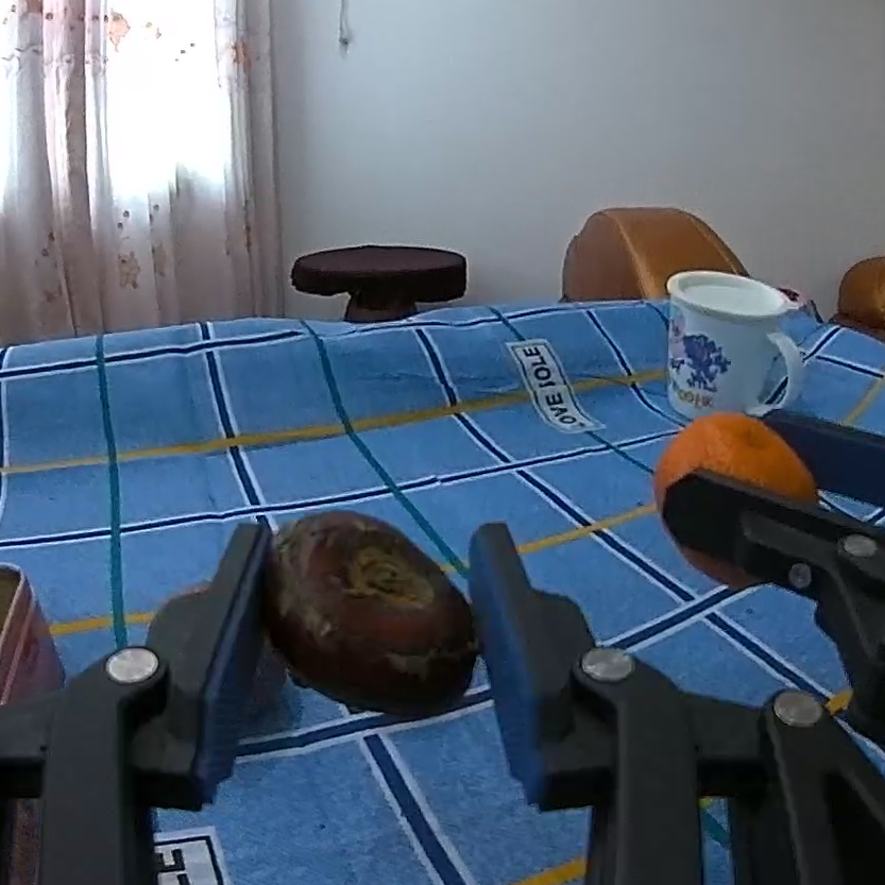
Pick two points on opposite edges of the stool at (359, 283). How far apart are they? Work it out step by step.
Actual span ~ 58.5 cm
Opposite edges: (291, 283), (465, 283)
Apparent span = 465 - 291 = 174 px
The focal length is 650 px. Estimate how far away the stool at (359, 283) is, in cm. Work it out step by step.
Depth = focal length * actual span / apparent span = 650 * 58.5 / 174 = 218.5 cm
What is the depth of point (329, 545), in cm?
10.9
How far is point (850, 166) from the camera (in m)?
2.08
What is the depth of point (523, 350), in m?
0.48
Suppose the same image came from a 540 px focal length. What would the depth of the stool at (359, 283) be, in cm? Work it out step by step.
Depth = focal length * actual span / apparent span = 540 * 58.5 / 174 = 181.6 cm
